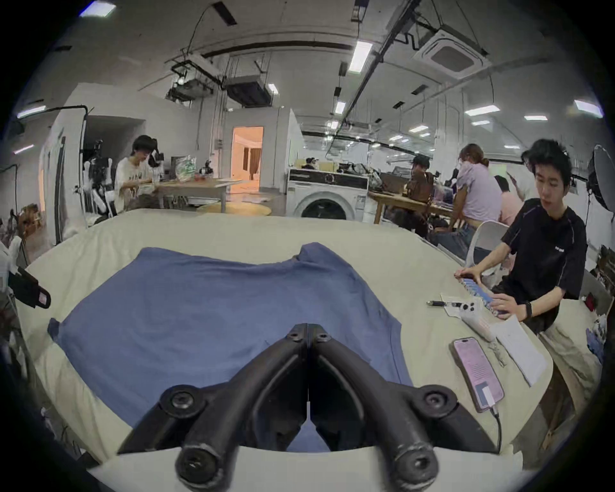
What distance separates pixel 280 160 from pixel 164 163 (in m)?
3.683

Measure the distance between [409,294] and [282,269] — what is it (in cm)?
31.9

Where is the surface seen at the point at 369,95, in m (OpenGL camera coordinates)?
(2.635, 6.358, -5.691)

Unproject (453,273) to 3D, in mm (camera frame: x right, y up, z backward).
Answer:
(531, -100, -519)

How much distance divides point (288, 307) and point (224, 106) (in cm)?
708.8

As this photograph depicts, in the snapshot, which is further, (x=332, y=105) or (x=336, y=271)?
(x=332, y=105)

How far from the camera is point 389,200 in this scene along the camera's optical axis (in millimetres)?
1216

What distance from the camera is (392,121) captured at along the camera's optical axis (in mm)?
6351

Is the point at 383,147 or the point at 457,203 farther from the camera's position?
the point at 383,147

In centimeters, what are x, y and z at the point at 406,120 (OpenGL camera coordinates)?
(430.2, 547.0, -593.5)

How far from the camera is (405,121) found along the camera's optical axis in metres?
6.045

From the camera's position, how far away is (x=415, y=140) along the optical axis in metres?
6.143

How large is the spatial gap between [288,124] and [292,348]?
6542 millimetres

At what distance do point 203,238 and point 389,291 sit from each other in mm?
635

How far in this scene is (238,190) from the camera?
5.930 metres

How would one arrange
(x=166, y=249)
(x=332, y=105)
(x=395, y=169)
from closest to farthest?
(x=166, y=249) → (x=395, y=169) → (x=332, y=105)

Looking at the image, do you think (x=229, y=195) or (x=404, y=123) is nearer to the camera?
(x=229, y=195)

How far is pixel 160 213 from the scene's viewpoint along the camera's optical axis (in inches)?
34.67

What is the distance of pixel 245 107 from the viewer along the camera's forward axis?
4.789 meters

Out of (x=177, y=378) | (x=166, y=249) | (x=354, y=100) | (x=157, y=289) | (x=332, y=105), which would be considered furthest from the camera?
(x=332, y=105)

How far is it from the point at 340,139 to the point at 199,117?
5.432 metres

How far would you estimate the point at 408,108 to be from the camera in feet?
17.884

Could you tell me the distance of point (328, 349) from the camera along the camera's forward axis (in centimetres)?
7.9
